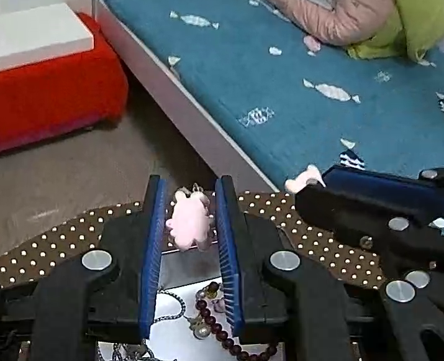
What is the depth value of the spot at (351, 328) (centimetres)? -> Approximately 7.6 cm.
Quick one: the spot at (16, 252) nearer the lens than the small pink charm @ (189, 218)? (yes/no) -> no
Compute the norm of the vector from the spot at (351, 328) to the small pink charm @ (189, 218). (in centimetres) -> About 6.8 cm, straight-line.
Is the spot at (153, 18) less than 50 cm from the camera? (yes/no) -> no
